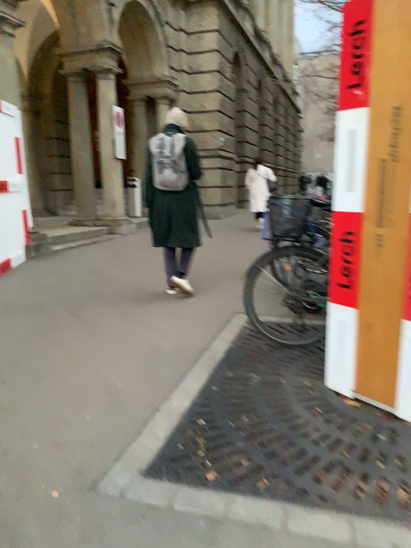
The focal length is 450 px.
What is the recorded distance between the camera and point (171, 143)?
13.7 ft

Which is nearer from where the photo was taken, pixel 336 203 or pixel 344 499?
pixel 344 499

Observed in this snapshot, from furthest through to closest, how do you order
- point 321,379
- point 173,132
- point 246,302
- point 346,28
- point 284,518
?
point 173,132 → point 246,302 → point 321,379 → point 346,28 → point 284,518

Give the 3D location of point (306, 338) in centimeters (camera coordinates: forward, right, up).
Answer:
(337, 75, -52)

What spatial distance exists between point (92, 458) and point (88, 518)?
0.35 meters

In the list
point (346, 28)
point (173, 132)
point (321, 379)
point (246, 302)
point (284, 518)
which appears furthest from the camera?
point (173, 132)

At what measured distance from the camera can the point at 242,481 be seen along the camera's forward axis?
5.83 feet

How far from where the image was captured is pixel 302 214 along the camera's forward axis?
9.97ft

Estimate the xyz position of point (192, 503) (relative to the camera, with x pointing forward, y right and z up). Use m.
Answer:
(1.67, -0.04, -0.87)

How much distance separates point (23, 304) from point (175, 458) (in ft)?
9.22

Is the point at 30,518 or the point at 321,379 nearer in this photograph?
the point at 30,518

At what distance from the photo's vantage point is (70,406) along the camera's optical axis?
2367 mm

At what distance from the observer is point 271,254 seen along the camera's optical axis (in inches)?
126

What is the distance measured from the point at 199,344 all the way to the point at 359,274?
1339mm

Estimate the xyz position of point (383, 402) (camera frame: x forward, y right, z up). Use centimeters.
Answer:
(232, 91, -69)

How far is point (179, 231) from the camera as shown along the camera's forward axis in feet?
14.3

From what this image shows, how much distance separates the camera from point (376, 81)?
2.12 meters

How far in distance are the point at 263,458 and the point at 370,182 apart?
4.51ft

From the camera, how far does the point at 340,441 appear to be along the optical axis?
2086 millimetres

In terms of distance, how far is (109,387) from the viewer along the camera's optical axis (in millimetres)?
2582

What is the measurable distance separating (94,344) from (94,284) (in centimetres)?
170

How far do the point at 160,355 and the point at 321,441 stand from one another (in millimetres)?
1287
